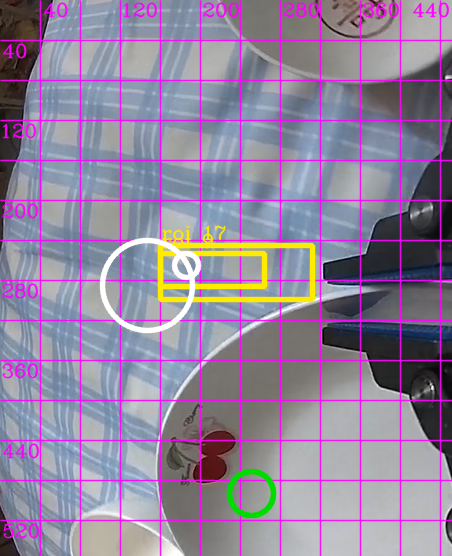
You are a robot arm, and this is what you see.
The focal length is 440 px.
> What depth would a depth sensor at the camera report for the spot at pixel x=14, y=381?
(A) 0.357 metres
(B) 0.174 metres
A
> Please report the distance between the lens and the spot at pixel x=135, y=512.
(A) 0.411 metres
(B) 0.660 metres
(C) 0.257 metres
C
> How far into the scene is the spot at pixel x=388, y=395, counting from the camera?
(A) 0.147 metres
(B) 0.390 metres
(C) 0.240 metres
A
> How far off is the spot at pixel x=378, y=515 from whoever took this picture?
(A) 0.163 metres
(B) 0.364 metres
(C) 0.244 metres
A
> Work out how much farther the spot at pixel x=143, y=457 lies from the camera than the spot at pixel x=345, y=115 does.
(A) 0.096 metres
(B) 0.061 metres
A
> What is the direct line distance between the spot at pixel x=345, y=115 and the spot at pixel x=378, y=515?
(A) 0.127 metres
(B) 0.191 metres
B
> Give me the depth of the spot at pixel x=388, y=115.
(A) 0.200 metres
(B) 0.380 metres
A
